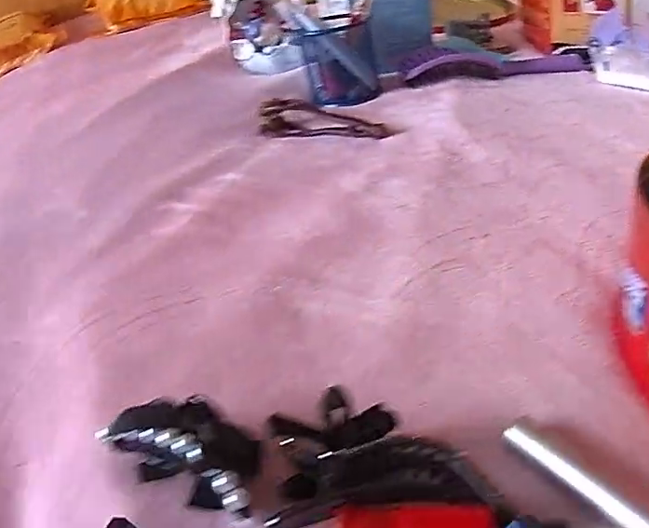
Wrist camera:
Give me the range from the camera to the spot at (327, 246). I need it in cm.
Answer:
about 35.9 cm
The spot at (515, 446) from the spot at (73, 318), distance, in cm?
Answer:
about 25.7 cm
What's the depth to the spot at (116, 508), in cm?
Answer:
about 20.5 cm
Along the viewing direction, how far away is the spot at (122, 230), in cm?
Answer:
about 40.5 cm
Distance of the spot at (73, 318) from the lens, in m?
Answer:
about 0.320 m
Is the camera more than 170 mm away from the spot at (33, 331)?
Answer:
yep
